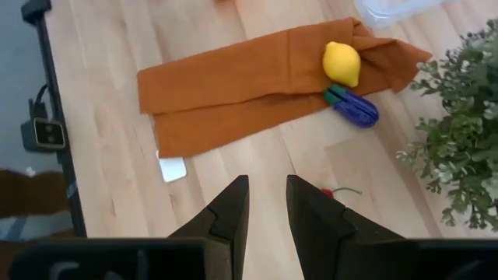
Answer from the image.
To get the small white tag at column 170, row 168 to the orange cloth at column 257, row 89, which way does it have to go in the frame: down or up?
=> Up.
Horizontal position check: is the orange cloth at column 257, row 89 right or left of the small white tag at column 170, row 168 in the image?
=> Right.
